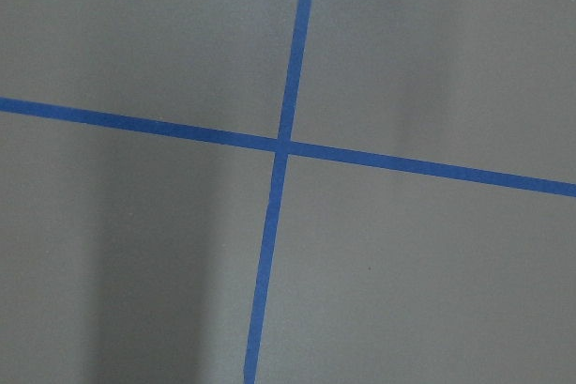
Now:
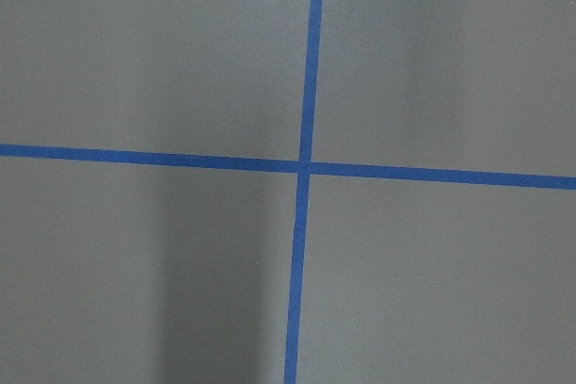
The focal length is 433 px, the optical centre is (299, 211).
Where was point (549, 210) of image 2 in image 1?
[528, 212]
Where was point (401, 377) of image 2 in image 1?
[366, 373]
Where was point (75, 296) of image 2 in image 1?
[14, 268]
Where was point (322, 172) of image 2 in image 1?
[301, 153]
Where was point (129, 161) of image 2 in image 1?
[86, 121]
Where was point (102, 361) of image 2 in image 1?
[42, 342]
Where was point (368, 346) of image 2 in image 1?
[334, 340]
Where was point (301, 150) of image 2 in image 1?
[281, 127]
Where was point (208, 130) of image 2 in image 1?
[179, 95]
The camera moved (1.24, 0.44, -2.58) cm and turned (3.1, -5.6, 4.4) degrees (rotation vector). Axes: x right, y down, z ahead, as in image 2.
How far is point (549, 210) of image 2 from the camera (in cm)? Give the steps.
Same point in image 1: (528, 212)
Lens distortion: small
Corrected for the turn = (528, 212) rotated by (-3.1, 5.6, -4.4) degrees = (586, 216)
Disparity in x = 586 - 549 = 37 px
Pixels from centre = 586 - 299 = 287 px
Depth = (focal length × move right - pixels from centre × move ahead) / disparity = (433 × 1.24 - 287 × (-2.58)) / 37 = (536.92 - (-740.46)) / 37 = 1277.38 / 37 = 34.5 cm
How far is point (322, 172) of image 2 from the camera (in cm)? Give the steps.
Same point in image 1: (301, 153)
Lens distortion: small
Corrected for the turn = (301, 153) rotated by (-3.1, 5.6, -4.4) degrees = (340, 175)
Disparity in x = 340 - 322 = 18 px
Pixels from centre = 340 - 299 = 41 px
Depth = (focal length × move right - pixels from centre × move ahead) / disparity = (433 × 1.24 - 41 × (-2.58)) / 18 = (536.92 - (-105.78)) / 18 = 642.7 / 18 = 35.7 cm
